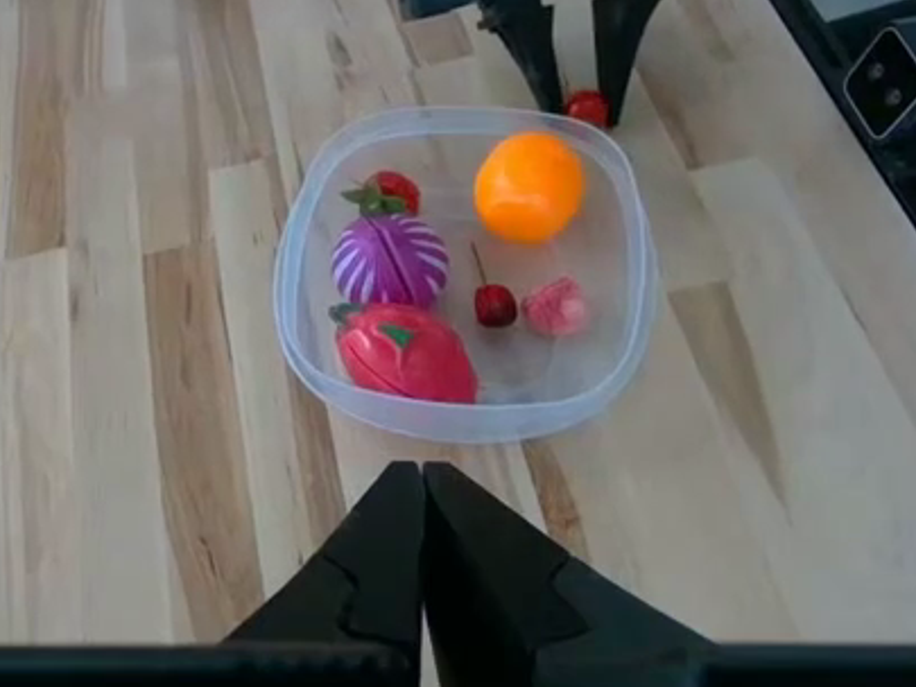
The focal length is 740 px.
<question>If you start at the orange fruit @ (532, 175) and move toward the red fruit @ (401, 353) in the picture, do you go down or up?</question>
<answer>Down</answer>
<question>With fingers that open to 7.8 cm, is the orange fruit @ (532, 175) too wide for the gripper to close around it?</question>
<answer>No</answer>
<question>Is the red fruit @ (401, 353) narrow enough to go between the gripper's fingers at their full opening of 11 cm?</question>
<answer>Yes</answer>
